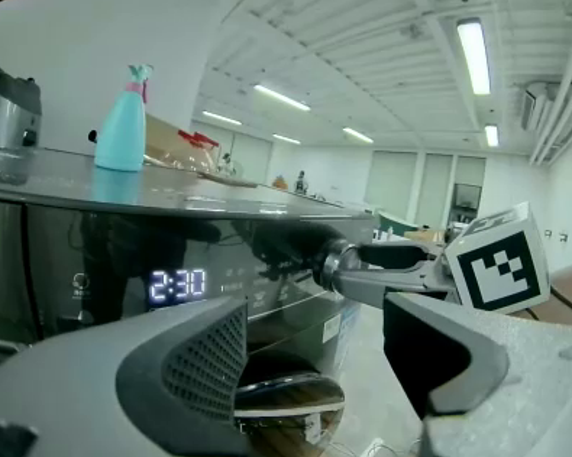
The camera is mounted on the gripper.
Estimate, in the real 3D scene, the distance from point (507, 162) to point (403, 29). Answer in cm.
Around 444.6 centimeters.
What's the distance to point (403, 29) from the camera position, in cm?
It's roughly 116.2 centimeters from the lens.
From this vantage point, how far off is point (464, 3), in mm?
The camera is 801 millimeters from point (464, 3).
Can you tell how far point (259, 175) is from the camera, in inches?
Looks like 251.5 inches.
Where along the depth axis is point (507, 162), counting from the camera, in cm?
The camera is 317.5 centimeters from point (507, 162).
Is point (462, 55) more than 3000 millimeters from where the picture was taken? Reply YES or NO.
NO
